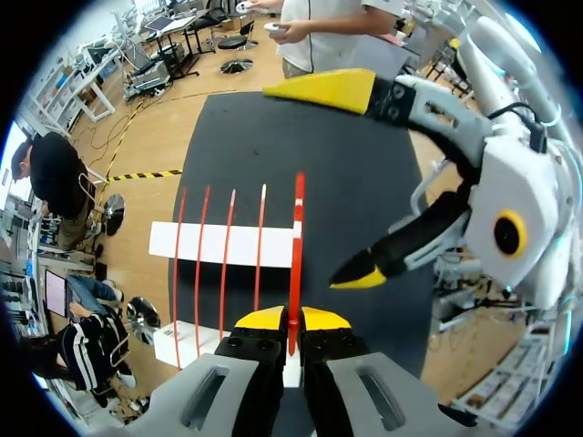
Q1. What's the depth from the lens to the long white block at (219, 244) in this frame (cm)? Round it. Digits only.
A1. 29

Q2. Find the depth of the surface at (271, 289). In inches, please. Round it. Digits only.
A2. 15

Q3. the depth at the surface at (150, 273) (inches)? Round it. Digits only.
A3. 41

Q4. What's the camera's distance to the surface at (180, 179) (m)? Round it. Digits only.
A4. 0.42

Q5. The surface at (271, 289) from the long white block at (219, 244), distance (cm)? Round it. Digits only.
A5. 16

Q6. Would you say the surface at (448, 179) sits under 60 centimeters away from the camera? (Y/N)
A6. N

